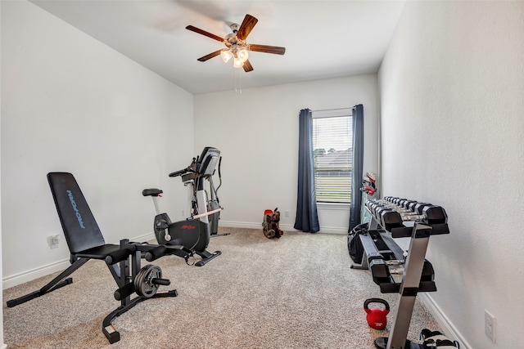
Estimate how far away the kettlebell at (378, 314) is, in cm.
153.7
